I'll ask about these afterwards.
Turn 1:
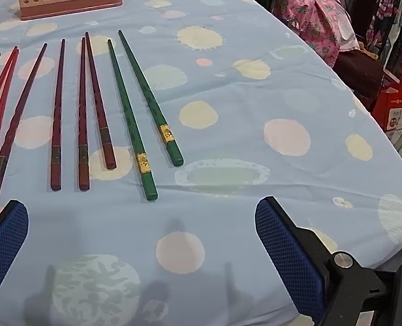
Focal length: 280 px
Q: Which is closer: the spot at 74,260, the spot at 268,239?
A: The spot at 268,239
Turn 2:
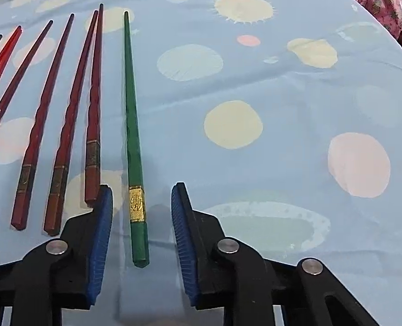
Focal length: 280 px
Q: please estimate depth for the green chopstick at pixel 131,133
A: 16.0 centimetres
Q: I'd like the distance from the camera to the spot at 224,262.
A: 7.8 centimetres
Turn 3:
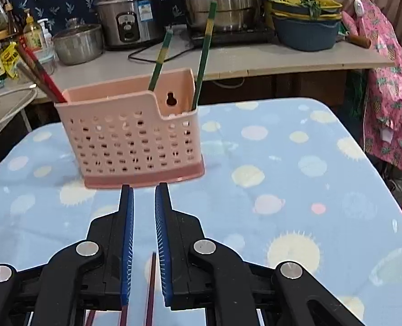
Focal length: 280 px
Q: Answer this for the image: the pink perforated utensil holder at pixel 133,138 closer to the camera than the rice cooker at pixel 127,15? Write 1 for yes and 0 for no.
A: 1
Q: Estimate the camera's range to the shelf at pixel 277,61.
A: 70.0 centimetres
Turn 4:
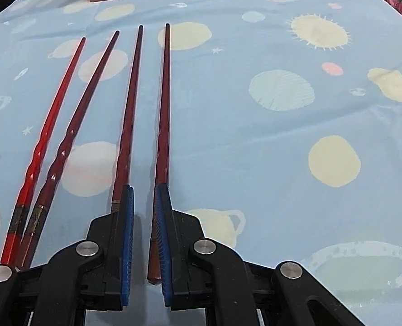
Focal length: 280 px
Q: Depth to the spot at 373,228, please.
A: 13.0 centimetres
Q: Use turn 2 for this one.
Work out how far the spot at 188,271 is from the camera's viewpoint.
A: 8.2 centimetres
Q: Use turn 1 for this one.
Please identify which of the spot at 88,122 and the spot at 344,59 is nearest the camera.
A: The spot at 88,122
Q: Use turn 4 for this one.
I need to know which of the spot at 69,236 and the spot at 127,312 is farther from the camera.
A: The spot at 69,236
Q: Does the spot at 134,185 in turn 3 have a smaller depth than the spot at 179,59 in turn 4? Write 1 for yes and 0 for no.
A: 0
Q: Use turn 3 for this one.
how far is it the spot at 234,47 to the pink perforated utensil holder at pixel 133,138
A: 61.1 centimetres
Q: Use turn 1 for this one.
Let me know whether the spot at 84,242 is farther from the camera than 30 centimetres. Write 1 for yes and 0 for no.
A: 0
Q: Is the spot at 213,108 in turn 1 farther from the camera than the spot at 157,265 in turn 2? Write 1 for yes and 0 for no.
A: 1
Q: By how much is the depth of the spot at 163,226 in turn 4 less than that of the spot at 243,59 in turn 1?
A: 23.5 centimetres
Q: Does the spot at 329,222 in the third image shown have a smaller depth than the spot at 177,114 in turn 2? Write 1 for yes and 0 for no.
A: 0
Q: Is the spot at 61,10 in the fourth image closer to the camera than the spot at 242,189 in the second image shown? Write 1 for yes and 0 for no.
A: 0
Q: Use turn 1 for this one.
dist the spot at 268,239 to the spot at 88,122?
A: 18.6 centimetres
